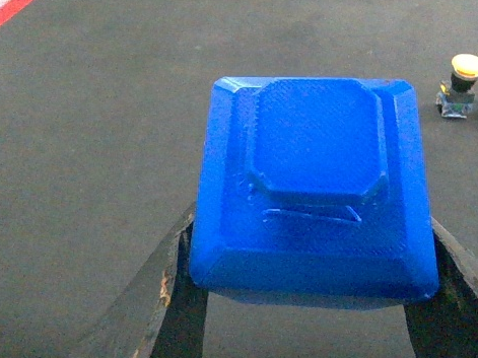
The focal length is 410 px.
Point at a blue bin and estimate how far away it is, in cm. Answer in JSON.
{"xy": [313, 215], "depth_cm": 7.1}
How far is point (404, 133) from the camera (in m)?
0.08
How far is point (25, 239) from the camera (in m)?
0.40
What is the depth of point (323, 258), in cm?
7.1
